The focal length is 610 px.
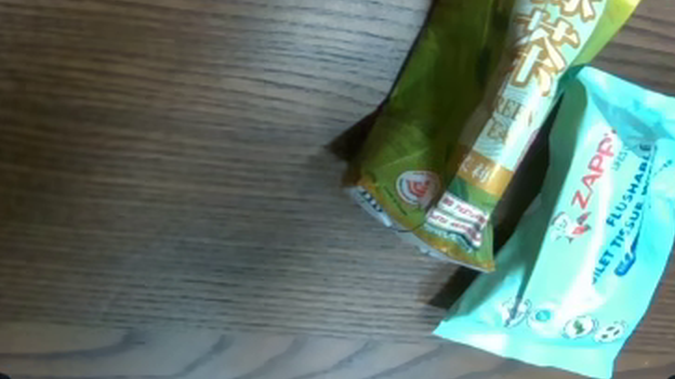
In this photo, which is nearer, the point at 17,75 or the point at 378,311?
the point at 17,75

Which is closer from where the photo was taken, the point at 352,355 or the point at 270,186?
the point at 270,186

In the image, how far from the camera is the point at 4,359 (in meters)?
0.243

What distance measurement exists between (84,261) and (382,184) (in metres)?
0.126

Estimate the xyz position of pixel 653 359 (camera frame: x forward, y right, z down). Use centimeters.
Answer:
(28.2, 14.8, 8.0)

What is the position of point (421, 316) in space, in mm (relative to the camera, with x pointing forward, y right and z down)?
(261, 36, 55)

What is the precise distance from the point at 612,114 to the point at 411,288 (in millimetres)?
104

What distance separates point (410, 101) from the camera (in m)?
0.217

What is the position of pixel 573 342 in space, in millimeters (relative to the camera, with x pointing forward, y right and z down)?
(243, 95, 62)

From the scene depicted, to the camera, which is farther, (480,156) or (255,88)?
(255,88)

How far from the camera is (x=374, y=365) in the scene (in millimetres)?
265

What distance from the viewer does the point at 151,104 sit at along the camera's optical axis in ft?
0.730

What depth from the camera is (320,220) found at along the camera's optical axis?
9.57 inches

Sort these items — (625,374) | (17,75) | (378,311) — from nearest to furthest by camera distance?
(17,75) < (378,311) < (625,374)

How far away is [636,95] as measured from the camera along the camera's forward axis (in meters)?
0.222

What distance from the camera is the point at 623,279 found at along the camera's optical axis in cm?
23.0

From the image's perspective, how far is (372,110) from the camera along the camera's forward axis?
233 millimetres

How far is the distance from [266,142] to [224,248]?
0.046 m

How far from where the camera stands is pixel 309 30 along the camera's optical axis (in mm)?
222

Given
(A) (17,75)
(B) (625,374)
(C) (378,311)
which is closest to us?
(A) (17,75)

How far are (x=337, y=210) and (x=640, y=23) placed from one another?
13.9cm

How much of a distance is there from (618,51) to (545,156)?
0.050 metres

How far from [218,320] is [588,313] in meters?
0.148
